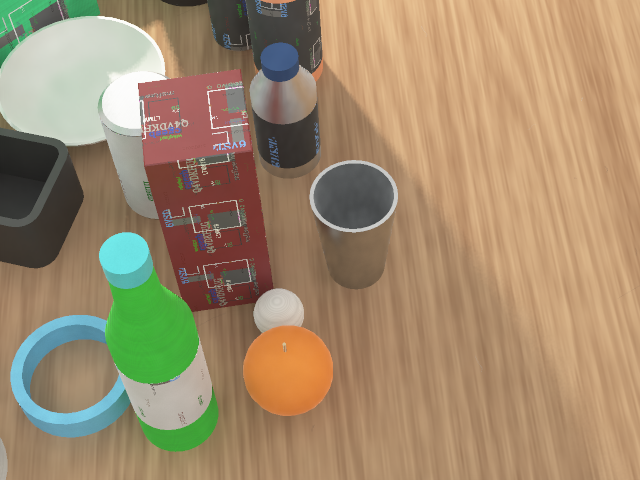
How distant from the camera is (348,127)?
3.431 ft

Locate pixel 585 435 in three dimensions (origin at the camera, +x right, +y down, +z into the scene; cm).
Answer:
(19.8, 14.6, 87.5)

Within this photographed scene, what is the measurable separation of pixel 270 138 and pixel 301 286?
4.98 inches

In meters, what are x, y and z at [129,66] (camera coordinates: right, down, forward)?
(-0.177, -0.161, 1.087)

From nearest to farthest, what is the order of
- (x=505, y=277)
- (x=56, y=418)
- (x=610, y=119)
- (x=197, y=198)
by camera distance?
1. (x=197, y=198)
2. (x=56, y=418)
3. (x=505, y=277)
4. (x=610, y=119)

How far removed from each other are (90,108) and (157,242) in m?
0.162

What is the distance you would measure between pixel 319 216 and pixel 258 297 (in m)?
0.106

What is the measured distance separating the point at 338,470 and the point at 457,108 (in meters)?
0.359

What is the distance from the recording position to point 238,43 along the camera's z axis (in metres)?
1.087

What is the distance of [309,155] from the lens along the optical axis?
3.286 ft

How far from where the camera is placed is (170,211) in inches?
32.64

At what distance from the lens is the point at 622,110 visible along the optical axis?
1042 millimetres

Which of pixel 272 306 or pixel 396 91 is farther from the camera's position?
pixel 396 91

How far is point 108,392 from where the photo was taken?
912 millimetres

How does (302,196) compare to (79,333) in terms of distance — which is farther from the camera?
(302,196)

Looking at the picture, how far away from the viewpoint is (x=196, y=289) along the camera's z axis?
0.920 meters

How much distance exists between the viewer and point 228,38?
1084 mm
